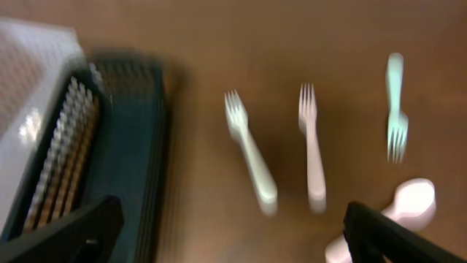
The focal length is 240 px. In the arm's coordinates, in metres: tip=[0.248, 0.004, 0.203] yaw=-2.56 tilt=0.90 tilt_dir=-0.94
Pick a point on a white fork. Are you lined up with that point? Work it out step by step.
White fork: at (307, 107)
Spot straight below the gripper: (243, 240)
Offset right in the image ≈ 0.099 m
Offset up in the image ≈ 0.183 m
Image right, in the arm's axes = (cos(yaw), sin(yaw)) = (cos(-2.56), sin(-2.56)) = (-0.836, -0.549)
Image up, in the arm's axes = (-sin(yaw), cos(yaw)) = (0.549, -0.836)
Move = offset right * image right + offset up * image up = 0.099 * (-0.836, -0.549) + 0.183 * (0.549, -0.836) = (0.018, -0.207) m
Target = tip + move = (0.248, 0.004) + (0.018, -0.207) = (0.266, -0.203) m
Distance to move = sqrt(0.018^2 + (-0.207)^2) = 0.208 m
Lined up (within 0.02 m)? 0.208 >= 0.02, so no
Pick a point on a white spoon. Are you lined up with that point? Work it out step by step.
White spoon: at (411, 211)
Spot straight below the gripper: (243, 240)
Offset right in the image ≈ 0.204 m
Offset up in the image ≈ 0.032 m
Image right, in the arm's axes = (cos(yaw), sin(yaw)) = (cos(-2.56), sin(-2.56)) = (-0.836, -0.549)
Image up, in the arm's axes = (-sin(yaw), cos(yaw)) = (0.549, -0.836)
Move = offset right * image right + offset up * image up = 0.204 * (-0.836, -0.549) + 0.032 * (0.549, -0.836) = (-0.153, -0.139) m
Target = tip + move = (0.248, 0.004) + (-0.153, -0.139) = (0.095, -0.135) m
Distance to move = sqrt((-0.153)^2 + (-0.139)^2) = 0.207 m
Lined up (within 0.02 m)? 0.207 >= 0.02, so no
